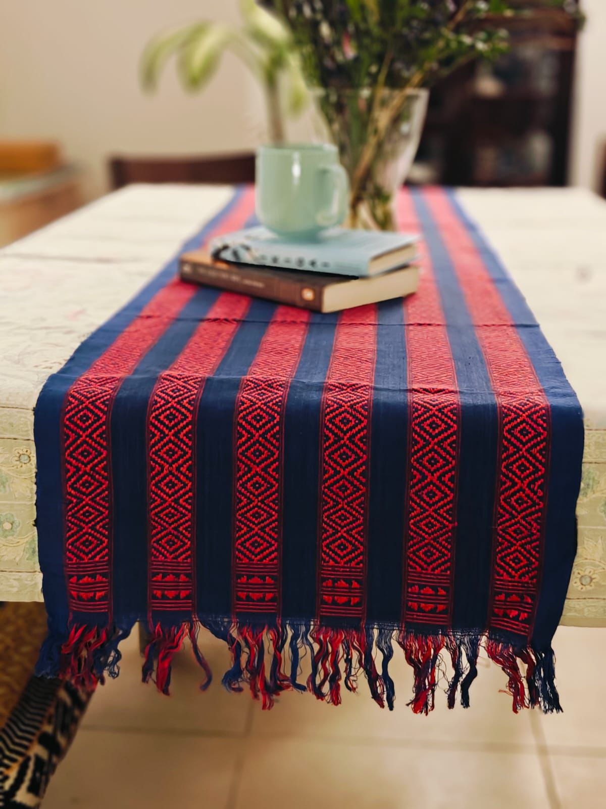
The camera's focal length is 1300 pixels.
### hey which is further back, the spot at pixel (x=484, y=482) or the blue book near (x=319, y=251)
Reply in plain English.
Given the spot at pixel (x=484, y=482) and the blue book near (x=319, y=251), the farther one from the lens is the blue book near (x=319, y=251).

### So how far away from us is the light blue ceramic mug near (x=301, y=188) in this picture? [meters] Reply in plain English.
Looking through the camera, the light blue ceramic mug near (x=301, y=188) is about 1.231 m away.

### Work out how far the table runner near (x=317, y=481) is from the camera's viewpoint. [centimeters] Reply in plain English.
Seen from the camera, the table runner near (x=317, y=481) lies at a depth of 97.2 cm.

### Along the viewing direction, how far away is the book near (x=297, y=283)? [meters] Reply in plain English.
Seen from the camera, the book near (x=297, y=283) lies at a depth of 1.168 m.

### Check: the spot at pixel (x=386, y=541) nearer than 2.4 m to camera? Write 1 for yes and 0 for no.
1

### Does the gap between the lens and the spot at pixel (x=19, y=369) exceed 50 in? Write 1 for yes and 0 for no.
0

